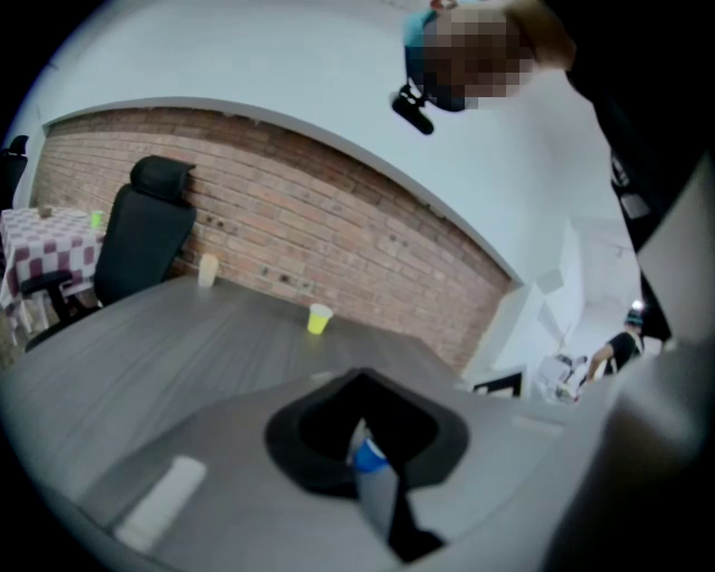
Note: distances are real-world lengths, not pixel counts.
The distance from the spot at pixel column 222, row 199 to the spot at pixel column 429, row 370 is 103.4 cm.
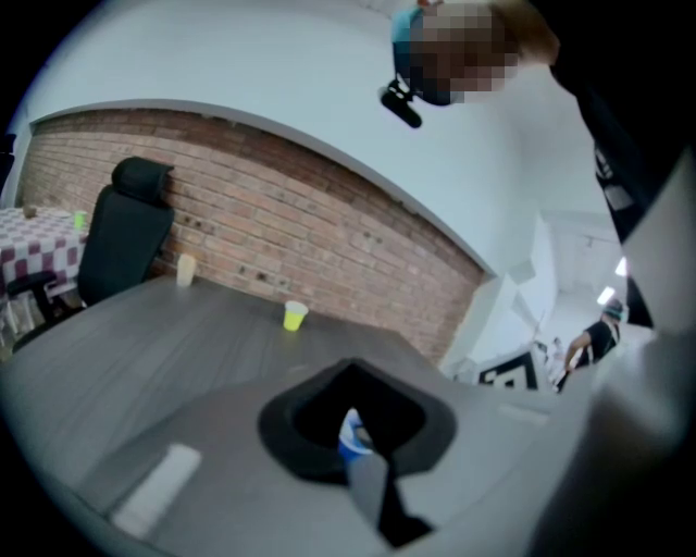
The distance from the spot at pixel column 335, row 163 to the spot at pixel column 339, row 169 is 3.0 cm.
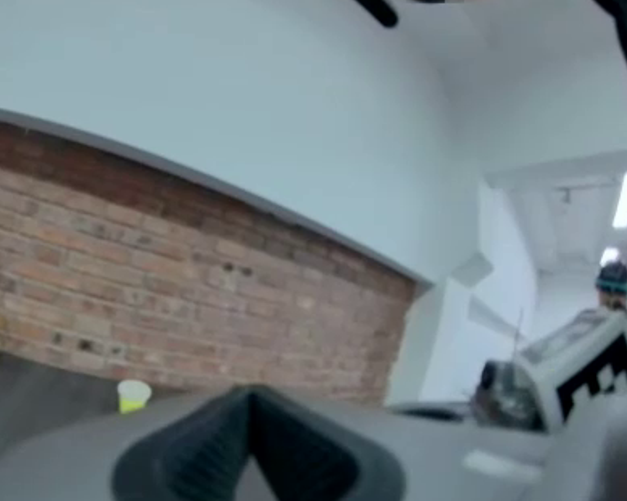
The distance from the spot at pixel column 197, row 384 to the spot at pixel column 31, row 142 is 90.6 cm.
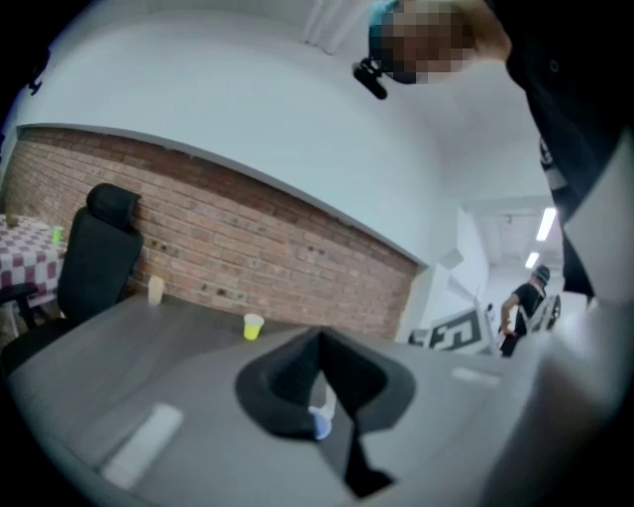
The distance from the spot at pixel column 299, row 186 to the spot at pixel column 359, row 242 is 52.0 cm.
